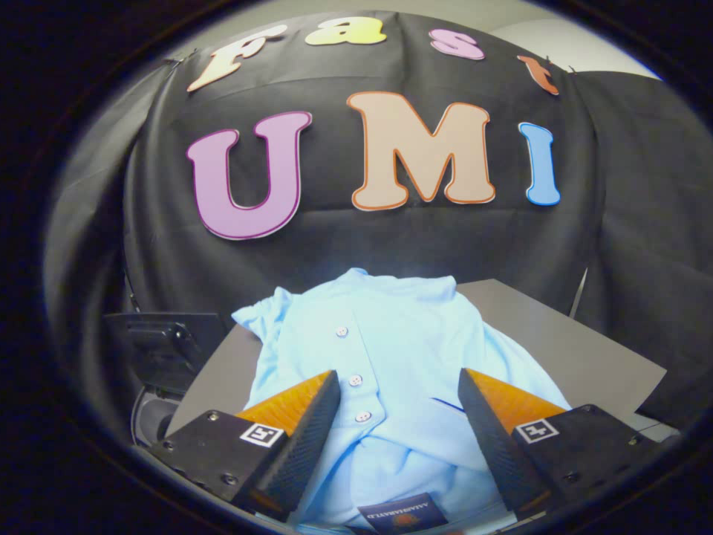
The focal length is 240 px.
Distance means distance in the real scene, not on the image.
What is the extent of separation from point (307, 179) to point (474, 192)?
0.359 m

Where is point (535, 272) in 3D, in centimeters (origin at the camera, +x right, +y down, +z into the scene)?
(49.9, 1.1, 55.3)

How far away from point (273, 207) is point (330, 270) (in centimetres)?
19.0

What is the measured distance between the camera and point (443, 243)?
0.513 meters

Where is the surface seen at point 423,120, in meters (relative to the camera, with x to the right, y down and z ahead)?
(0.123, -0.363, 0.416)

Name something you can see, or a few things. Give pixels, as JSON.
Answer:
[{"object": "light-blue buttoned polo shirt", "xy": [384, 349]}]

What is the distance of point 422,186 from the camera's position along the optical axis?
0.468 m

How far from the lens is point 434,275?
21.13 inches

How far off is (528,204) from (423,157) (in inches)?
12.46

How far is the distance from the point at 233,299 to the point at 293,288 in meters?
0.154

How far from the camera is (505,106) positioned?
1.293ft

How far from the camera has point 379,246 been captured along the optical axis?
0.505 metres

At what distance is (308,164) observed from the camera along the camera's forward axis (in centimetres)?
43.7

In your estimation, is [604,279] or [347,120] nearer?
[347,120]

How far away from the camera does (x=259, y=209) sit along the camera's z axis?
457 mm

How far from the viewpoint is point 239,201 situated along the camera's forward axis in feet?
1.482
